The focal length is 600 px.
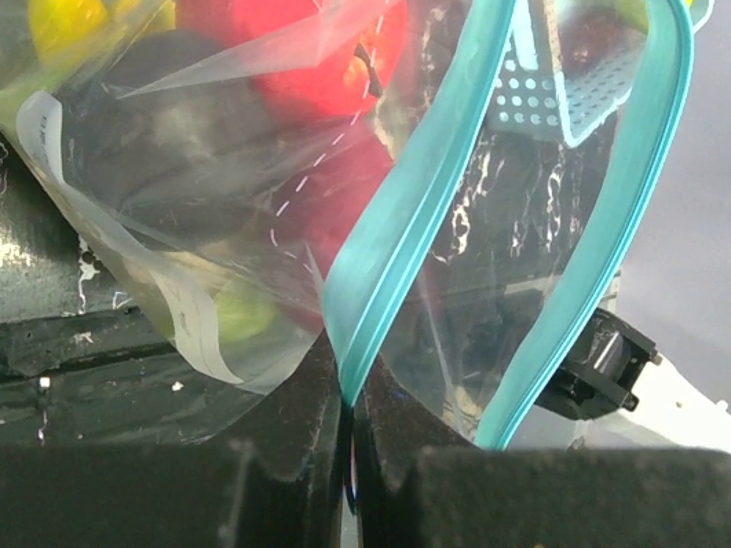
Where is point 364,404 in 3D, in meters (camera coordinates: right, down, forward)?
(0.000, 0.021, 0.097)

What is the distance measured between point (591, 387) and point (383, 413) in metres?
0.402

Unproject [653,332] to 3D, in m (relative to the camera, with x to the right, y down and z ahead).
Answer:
(0.358, 0.073, 0.742)

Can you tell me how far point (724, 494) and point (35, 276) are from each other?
1.043 ft

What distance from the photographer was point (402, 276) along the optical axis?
0.261ft

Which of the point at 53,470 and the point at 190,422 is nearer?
the point at 53,470

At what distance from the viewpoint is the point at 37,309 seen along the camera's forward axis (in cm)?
29.7

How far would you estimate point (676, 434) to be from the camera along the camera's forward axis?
0.449 meters

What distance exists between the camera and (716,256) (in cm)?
68.1

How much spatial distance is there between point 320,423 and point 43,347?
0.892 feet

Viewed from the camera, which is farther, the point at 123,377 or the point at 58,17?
the point at 123,377

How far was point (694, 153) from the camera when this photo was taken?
683 mm

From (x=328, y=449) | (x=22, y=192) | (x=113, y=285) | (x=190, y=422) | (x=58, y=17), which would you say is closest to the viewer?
(x=328, y=449)

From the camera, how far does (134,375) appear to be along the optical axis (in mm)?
344

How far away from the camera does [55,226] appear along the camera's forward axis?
11.52 inches

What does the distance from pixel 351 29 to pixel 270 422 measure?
0.094m

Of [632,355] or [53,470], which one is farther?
[632,355]

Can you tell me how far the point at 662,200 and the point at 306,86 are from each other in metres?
0.686

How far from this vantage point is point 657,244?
28.58 inches

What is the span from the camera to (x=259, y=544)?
0.147 feet

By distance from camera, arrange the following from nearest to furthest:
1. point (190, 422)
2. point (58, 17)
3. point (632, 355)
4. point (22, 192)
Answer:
point (58, 17)
point (22, 192)
point (190, 422)
point (632, 355)

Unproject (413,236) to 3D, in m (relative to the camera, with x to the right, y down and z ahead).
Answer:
(0.006, -0.005, 0.080)

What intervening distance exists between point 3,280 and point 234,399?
0.165 metres
